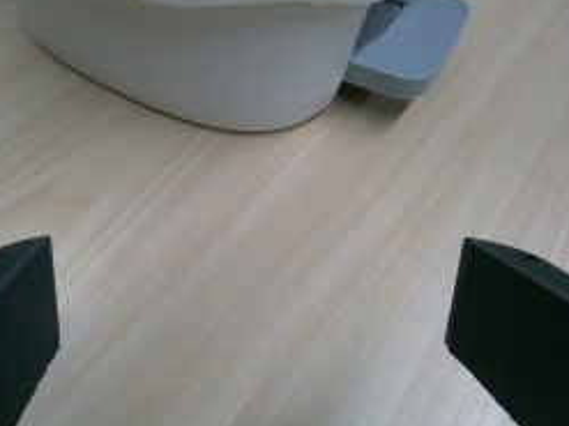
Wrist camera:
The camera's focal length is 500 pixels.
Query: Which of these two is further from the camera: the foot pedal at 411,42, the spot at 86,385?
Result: the foot pedal at 411,42
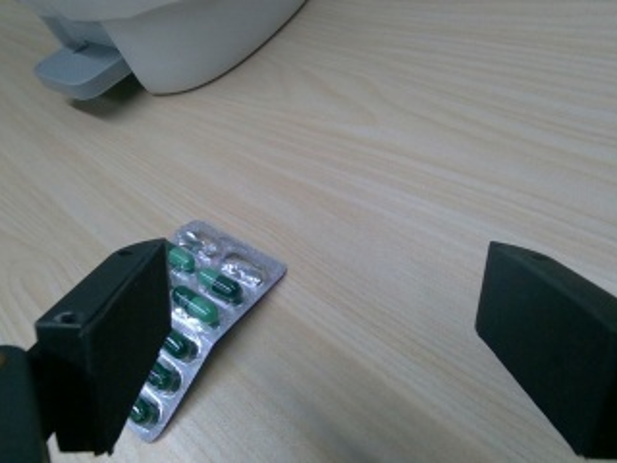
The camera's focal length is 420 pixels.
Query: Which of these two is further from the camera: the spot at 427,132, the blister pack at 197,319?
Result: the spot at 427,132
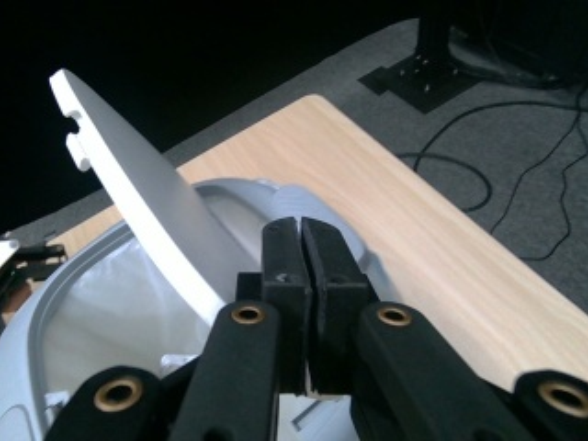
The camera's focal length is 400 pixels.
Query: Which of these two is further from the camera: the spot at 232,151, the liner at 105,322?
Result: the spot at 232,151
